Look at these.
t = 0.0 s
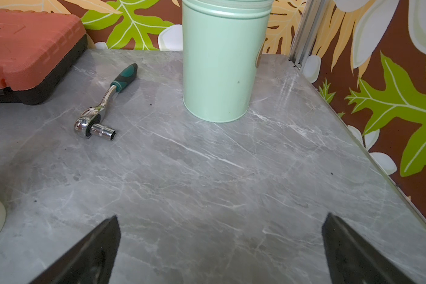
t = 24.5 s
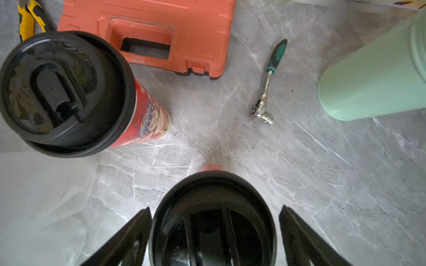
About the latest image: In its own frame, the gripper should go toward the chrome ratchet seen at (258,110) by 7.8 cm right and 0.5 cm up.
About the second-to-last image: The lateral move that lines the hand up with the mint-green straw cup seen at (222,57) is 0.5 cm right.
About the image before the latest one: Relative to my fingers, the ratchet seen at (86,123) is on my left.
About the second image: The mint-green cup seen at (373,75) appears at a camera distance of 19.0 cm.
